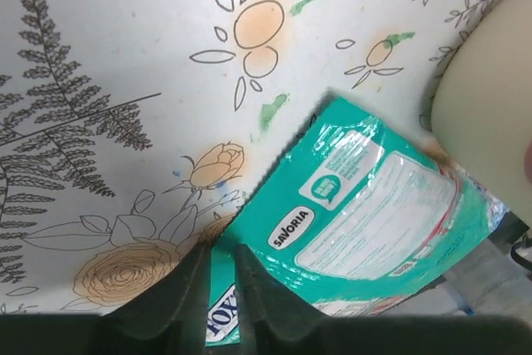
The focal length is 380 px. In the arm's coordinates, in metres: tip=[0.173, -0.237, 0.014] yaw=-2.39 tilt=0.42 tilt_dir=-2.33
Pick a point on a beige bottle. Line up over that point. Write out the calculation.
Beige bottle: at (487, 99)
Going straight down, the gripper lands at: (220, 250)
Offset right in the image ≈ 0.078 m
Offset up in the image ≈ 0.061 m
Image right, in the arm's axes = (cos(yaw), sin(yaw)) = (cos(-2.39), sin(-2.39)) = (-0.731, -0.683)
Image up, in the arm's axes = (-sin(yaw), cos(yaw)) = (0.683, -0.731)
Move = offset right × image right + offset up × image up = 0.078 × (-0.731, -0.683) + 0.061 × (0.683, -0.731) = (-0.015, -0.098) m
New position = tip + move = (0.173, -0.237) + (-0.015, -0.098) = (0.158, -0.335) m
Distance to move = √((-0.015)² + (-0.098)²) = 0.099 m
Already lined up (within 0.02 m)? 0.099 ≥ 0.02, so no
